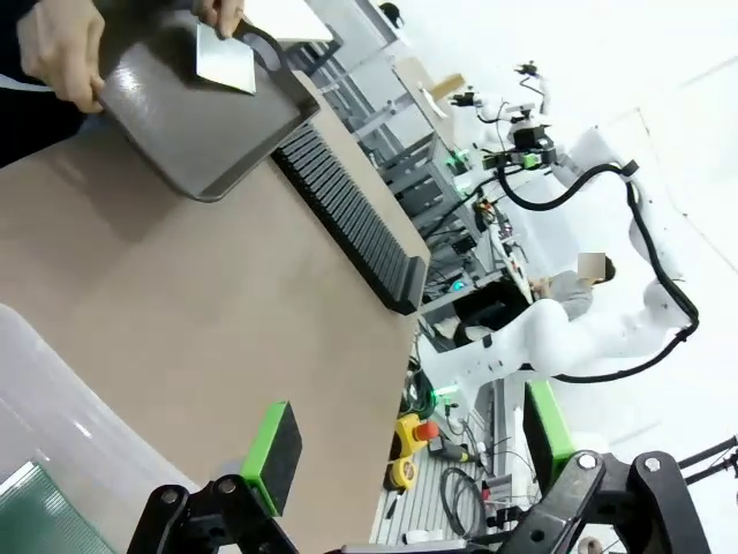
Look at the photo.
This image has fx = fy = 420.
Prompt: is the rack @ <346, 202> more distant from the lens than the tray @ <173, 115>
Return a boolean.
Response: True

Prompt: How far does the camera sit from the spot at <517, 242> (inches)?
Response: 101.7 in

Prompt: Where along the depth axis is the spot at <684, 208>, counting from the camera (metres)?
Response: 3.558 m

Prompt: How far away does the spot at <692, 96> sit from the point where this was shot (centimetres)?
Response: 291.9 cm

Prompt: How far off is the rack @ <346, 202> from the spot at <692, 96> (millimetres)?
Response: 4209 mm

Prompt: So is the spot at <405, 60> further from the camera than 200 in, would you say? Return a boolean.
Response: False

